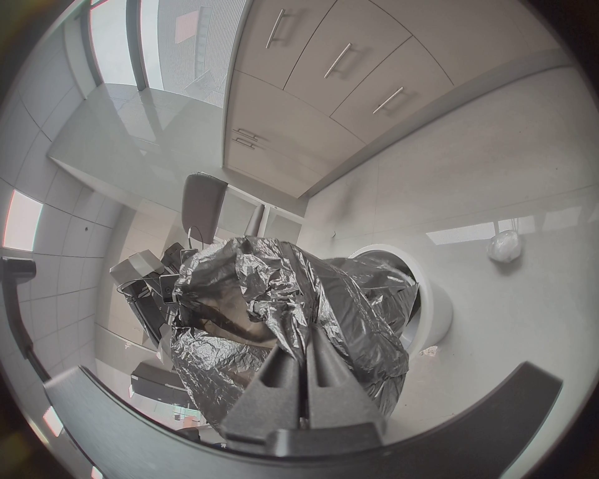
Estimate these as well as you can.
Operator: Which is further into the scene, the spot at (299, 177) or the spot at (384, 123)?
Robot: the spot at (299, 177)
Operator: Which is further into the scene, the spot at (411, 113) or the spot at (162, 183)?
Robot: the spot at (162, 183)
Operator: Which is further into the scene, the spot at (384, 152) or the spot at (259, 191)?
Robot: the spot at (259, 191)
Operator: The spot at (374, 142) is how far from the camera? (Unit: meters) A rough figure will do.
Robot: about 0.70 metres
